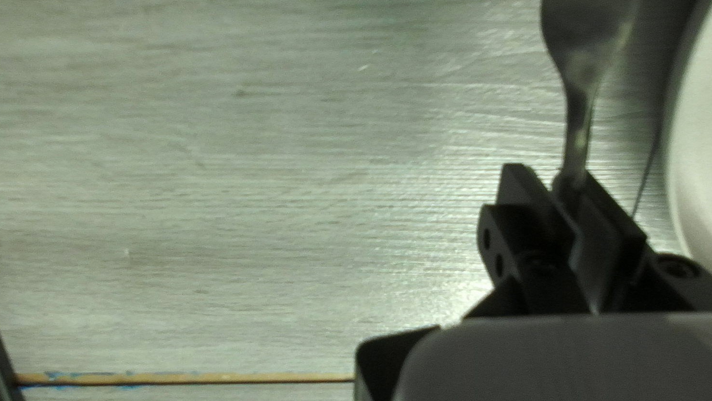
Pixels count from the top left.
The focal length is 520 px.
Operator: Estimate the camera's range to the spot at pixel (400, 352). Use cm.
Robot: 9.7 cm or so.
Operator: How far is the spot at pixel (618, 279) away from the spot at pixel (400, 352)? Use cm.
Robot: Looks like 6.0 cm.
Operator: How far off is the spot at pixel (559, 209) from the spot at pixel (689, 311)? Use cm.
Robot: Approximately 3.7 cm.
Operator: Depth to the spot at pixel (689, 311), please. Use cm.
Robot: Approximately 10.3 cm.
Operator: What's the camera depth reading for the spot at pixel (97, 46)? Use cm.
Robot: Close to 18.5 cm.
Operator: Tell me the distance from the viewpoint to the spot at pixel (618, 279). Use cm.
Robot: 12.3 cm.
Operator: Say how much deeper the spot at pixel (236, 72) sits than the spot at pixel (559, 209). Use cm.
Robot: Roughly 6.1 cm farther from the camera.
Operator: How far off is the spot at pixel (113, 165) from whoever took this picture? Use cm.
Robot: I'd estimate 20.6 cm.
